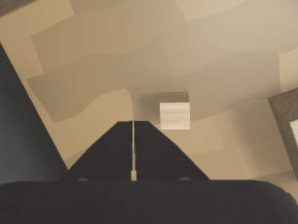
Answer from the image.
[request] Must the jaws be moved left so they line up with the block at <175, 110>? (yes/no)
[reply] no
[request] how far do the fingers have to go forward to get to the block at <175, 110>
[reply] 9.3 centimeters
